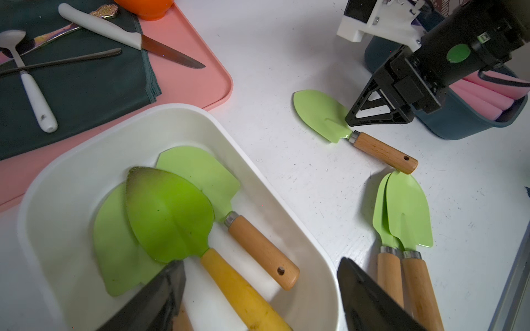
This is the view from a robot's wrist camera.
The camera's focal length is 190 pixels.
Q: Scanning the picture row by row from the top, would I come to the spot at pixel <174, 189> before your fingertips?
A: yes
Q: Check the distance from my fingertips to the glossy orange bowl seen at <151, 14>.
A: 37.1cm
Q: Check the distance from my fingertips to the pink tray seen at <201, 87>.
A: 25.2cm
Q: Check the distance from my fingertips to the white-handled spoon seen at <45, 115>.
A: 28.6cm
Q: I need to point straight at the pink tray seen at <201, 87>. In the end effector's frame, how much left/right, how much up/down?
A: 8.8cm left and 5.5cm up
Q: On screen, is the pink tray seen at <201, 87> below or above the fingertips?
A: above
